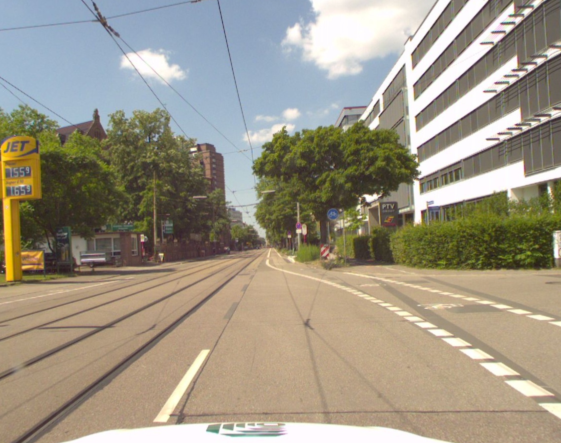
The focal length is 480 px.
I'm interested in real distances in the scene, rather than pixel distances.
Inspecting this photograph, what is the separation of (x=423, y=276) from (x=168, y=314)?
11.2 meters

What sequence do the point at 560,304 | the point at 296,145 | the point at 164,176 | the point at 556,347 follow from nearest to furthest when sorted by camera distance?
the point at 556,347
the point at 560,304
the point at 296,145
the point at 164,176

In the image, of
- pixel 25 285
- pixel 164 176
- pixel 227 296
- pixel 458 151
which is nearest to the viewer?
pixel 227 296

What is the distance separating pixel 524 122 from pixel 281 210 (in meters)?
39.6

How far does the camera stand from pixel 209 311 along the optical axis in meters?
11.3

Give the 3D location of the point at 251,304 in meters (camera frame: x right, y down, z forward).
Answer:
(-0.80, 2.10, 12.30)

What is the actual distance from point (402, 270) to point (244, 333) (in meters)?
15.7

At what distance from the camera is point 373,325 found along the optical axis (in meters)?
8.61

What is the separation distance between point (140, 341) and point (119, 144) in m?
64.4

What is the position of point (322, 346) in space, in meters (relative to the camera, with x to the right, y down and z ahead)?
(0.58, 1.77, 6.95)

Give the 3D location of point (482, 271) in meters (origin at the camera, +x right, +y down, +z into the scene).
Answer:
(7.56, 1.91, 19.10)

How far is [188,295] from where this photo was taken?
15.8 meters

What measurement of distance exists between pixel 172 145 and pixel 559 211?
58649mm

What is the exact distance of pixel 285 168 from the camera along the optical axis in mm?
31255

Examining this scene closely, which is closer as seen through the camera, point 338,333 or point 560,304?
point 338,333

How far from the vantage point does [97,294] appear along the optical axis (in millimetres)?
18002

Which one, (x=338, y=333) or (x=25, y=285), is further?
(x=25, y=285)

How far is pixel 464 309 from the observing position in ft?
33.1

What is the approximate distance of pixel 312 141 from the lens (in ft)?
103

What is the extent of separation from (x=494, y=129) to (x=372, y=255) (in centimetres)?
1122

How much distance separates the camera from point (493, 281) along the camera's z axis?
15.4 meters

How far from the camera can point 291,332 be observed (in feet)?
26.4

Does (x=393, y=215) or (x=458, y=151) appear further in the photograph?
(x=393, y=215)
